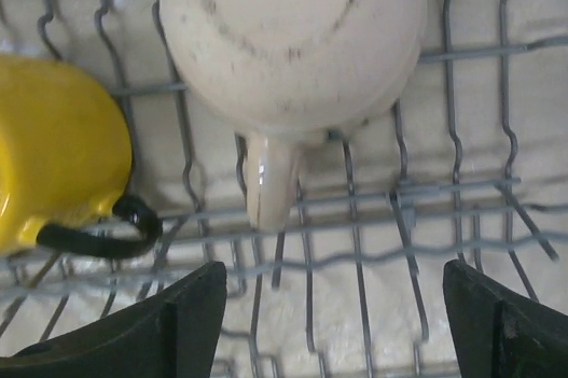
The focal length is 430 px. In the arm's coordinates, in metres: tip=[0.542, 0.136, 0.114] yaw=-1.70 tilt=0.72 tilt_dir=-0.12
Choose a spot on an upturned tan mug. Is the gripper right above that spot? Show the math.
Upturned tan mug: pixel (292, 37)
Spot straight below the gripper: (337, 223)
Gap right in the picture ~ -0.012 m
Gap up in the picture ~ 0.076 m
Picture right, in the arm's axes = (cos(yaw), sin(yaw)) = (cos(-1.70), sin(-1.70)) = (-0.129, -0.992)
Picture up, in the arm's axes = (-sin(yaw), cos(yaw)) = (0.992, -0.129)
Move = gap right * picture right + gap up * picture up = -0.012 * (-0.129, -0.992) + 0.076 * (0.992, -0.129) = (0.077, 0.002) m
New position = tip + move = (0.542, 0.136) + (0.077, 0.002) = (0.619, 0.138) m
Distance to move = sqrt(0.077**2 + 0.002**2) = 0.077 m
Lined up (within 0.02 m)? 0.077 >= 0.02, so no
